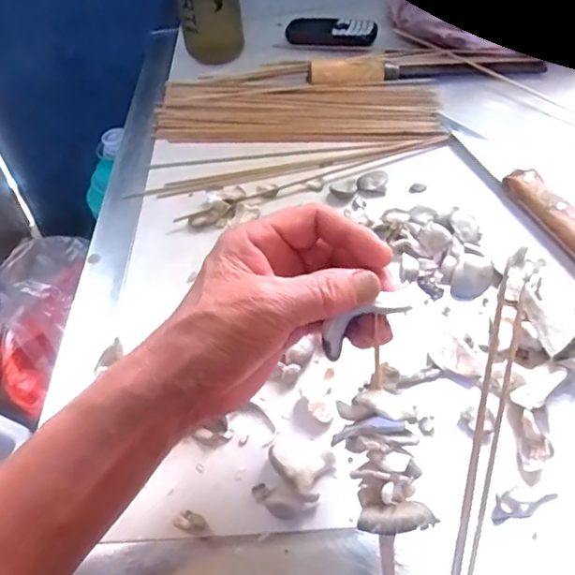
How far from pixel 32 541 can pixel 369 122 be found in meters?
0.474

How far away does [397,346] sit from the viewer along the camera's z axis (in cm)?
38.9

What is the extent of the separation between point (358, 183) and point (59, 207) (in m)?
0.799

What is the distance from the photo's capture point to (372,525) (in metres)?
0.242

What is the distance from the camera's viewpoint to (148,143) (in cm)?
58.5

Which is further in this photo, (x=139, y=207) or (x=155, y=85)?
(x=155, y=85)

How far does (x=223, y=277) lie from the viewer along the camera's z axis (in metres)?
0.270

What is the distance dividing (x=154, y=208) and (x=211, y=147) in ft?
0.343

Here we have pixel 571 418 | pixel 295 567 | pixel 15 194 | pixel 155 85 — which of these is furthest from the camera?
pixel 15 194

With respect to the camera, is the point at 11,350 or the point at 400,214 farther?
the point at 11,350

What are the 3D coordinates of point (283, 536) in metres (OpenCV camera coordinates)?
(-0.002, 0.140, 0.314)

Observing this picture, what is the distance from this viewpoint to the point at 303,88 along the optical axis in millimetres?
606

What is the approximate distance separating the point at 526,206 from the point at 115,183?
37.4 centimetres

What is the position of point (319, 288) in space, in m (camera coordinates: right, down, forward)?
(0.015, 0.001, 0.265)

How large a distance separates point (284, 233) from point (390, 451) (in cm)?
11.7

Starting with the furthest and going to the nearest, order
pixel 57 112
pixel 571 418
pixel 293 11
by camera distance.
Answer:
pixel 57 112 → pixel 293 11 → pixel 571 418

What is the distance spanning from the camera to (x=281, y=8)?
0.765 meters

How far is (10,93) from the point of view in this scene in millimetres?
1017

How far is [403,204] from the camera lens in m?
0.496

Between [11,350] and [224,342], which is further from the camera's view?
[11,350]

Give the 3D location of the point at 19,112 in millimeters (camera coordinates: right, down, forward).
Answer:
(-499, -325, 1038)

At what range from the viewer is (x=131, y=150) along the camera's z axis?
573mm

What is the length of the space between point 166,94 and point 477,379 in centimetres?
47.3
